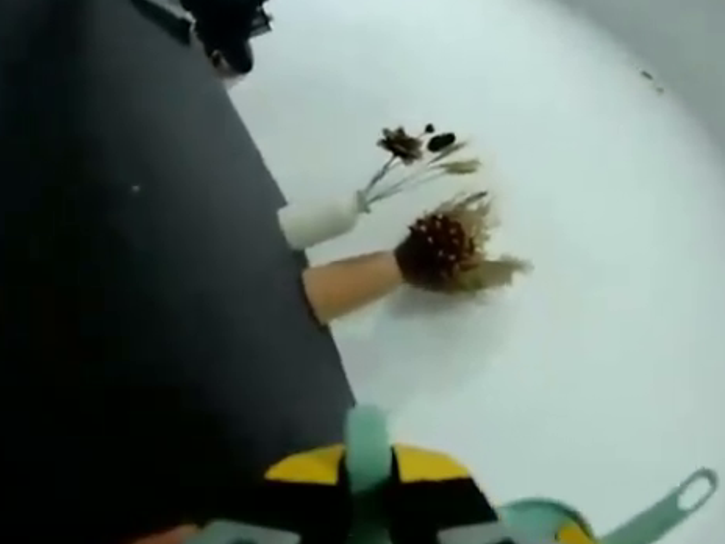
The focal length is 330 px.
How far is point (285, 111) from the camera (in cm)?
80.7
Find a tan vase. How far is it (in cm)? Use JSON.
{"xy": [339, 286], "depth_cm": 46.4}
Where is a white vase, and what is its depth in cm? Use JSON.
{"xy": [308, 224], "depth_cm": 48.1}
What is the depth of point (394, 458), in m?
0.092
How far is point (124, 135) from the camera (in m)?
0.108
